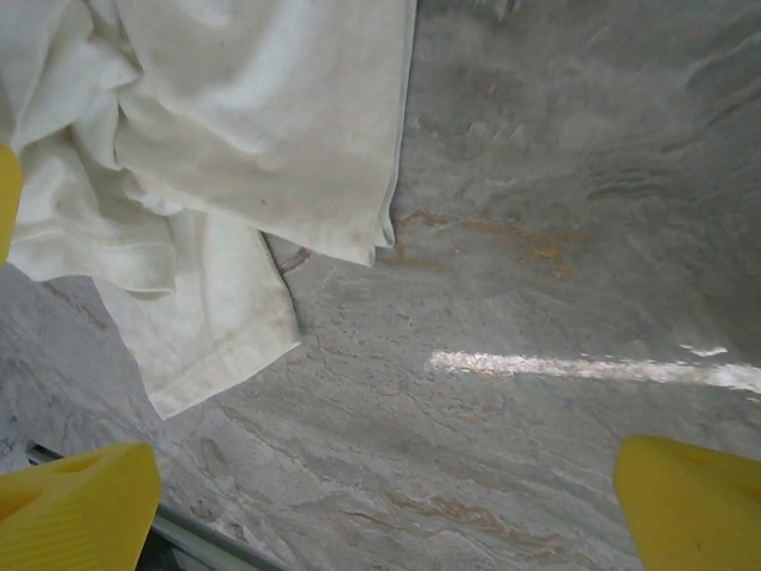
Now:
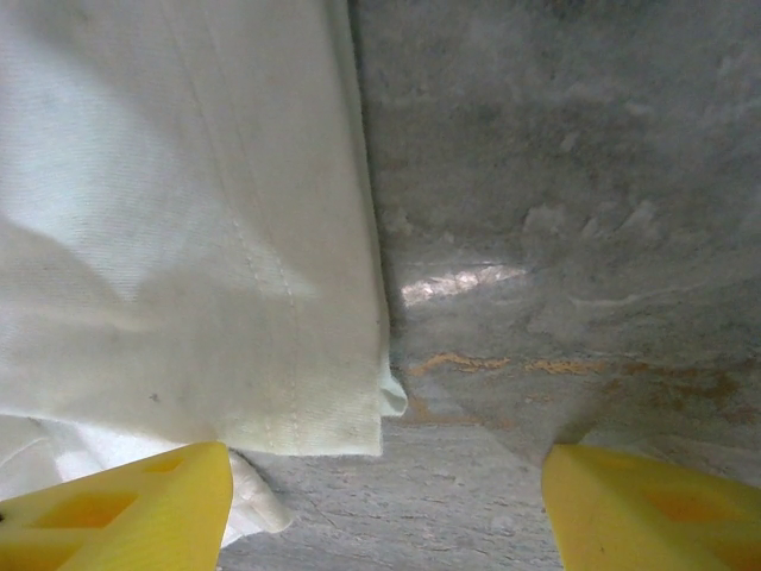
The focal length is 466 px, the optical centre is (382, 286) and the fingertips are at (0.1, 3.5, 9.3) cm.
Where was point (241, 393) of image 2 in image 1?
[309, 205]
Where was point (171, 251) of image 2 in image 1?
[304, 122]
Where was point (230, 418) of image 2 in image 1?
[298, 218]
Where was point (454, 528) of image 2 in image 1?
[400, 371]
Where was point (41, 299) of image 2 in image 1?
[230, 134]
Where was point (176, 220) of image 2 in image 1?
[313, 104]
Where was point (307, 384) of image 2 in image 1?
[344, 204]
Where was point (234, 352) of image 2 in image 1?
[313, 186]
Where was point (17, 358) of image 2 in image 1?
[202, 166]
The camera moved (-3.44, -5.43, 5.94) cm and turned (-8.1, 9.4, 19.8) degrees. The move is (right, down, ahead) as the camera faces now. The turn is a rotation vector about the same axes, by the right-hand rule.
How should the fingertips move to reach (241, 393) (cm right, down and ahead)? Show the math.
Same point in image 1: (309, 205)
Lens distortion: small
Without the rotation = (309, 205) rotated by (8.1, -9.4, -19.8) degrees = (188, 177)
Parallax in y = 177 - 393 = -216 px
Pixels from centre = 177 - 286 = -109 px
Depth = (focal length * move down - pixels from centre * move ahead) / parallax = (466 * (-5.43) - (-109) * 5.94) / (-216) = (-2530.38 - (-647.46)) / (-216) = -1882.92 / (-216) = 8.7 cm
Right of the camera = (x - centre x) * depth / focal length = (241 - 382) * 8.7 / 466 = -2.6 cm
Down from the camera = (y - centre y) * depth / focal length = (393 - 286) * 8.7 / 466 = 2.0 cm
Offset = (right, down, depth) - fingertips = (-2.6, 2.0, 8.7) - (0.1, 3.5, 9.3) = (-2.7, -1.5, -0.6) cm
Is that point where the fingertips would close? maybe
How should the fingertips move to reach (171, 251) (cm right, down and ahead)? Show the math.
Same point in image 1: (304, 122)
Lens distortion: small
Without the rotation = (304, 122) rotated by (8.1, -9.4, -19.8) degrees = (146, 89)
Parallax in y = 89 - 251 = -162 px
Pixels from centre = 89 - 286 = -197 px
Depth = (focal length * move down - pixels from centre * move ahead) / parallax = (466 * (-5.43) - (-197) * 5.94) / (-162) = (-2530.38 - (-1170.18)) / (-162) = -1360.2 / (-162) = 8.4 cm
Right of the camera = (x - centre x) * depth / focal length = (171 - 382) * 8.4 / 466 = -3.8 cm
Down from the camera = (y - centre y) * depth / focal length = (251 - 286) * 8.4 / 466 = -0.6 cm
Offset = (right, down, depth) - fingertips = (-3.8, -0.6, 8.4) - (0.1, 3.5, 9.3) = (-3.9, -4.1, -0.9) cm
Is that point where the fingertips would close? no
